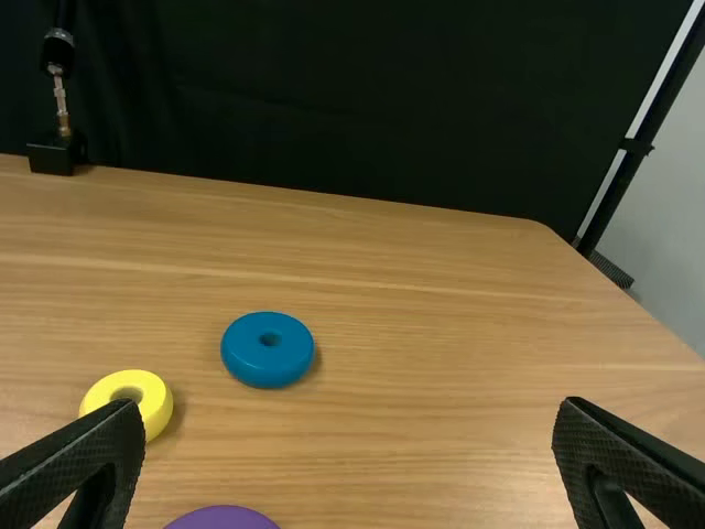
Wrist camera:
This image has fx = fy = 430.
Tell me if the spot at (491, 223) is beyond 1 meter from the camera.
No

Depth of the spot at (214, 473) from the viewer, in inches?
9.4 inches

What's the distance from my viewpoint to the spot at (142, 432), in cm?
9.8 centimeters

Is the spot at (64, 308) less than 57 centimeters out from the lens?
Yes

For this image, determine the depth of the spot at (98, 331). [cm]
31.2 centimeters

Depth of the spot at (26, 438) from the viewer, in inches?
9.2 inches

